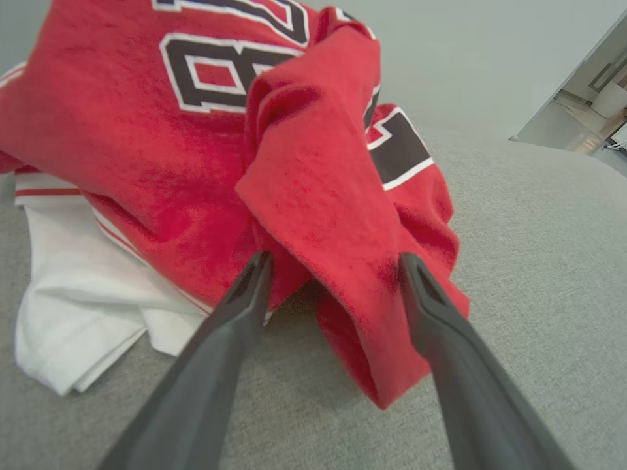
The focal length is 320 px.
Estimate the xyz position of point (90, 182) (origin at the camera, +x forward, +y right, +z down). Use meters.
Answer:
(0.119, -0.082, -0.019)

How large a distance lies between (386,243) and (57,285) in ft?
0.389

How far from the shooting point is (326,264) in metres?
0.092

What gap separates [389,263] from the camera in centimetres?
10.2

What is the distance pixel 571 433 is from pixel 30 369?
24.2 centimetres

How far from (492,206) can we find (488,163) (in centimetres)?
10.2

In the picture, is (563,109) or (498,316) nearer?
(498,316)

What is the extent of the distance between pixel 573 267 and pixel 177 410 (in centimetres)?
32.1

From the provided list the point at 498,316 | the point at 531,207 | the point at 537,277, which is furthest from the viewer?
the point at 531,207

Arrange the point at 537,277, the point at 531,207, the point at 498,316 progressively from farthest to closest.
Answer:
1. the point at 531,207
2. the point at 537,277
3. the point at 498,316

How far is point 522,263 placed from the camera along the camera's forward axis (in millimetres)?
240

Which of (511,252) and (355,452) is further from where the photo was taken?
(511,252)

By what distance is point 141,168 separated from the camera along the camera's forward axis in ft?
0.382

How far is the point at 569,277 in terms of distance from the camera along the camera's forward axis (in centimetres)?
24.8

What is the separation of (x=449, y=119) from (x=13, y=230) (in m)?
0.872

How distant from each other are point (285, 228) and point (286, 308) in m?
0.077

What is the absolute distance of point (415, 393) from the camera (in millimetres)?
145

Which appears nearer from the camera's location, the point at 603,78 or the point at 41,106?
the point at 41,106

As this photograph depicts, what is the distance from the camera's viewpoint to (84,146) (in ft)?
0.375

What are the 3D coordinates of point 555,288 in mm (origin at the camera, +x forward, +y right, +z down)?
(232, 182, 40)

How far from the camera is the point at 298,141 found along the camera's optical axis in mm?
92

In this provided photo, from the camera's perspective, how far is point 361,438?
0.418ft

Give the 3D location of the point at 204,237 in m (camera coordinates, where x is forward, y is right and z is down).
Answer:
(0.122, -0.041, 0.001)
